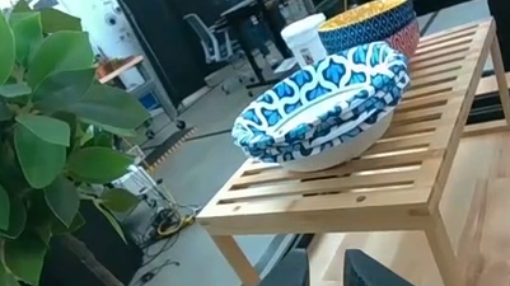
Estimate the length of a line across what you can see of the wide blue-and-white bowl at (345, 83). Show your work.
Physical span: about 17.1 cm
Edge pixels: (234, 142), (404, 57)
Span in the image = sqrt((404 - 234)^2 + (142 - 57)^2) = 190 px
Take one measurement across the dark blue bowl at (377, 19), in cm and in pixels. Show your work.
Physical span: about 11.2 cm
Edge pixels: (320, 39), (413, 9)
Span in the image = sqrt((413 - 320)^2 + (39 - 9)^2) = 98 px
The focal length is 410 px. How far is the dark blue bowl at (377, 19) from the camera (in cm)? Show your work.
Distance = focal length * physical span / span in the image = 410 * 11.2 / 98 = 46.9 cm
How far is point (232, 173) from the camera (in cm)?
339.8
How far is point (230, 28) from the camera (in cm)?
511.4
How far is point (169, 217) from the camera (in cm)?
317.9
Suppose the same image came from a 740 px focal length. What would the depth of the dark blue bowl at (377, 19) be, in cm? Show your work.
Distance = focal length * physical span / span in the image = 740 * 11.2 / 98 = 84.6 cm
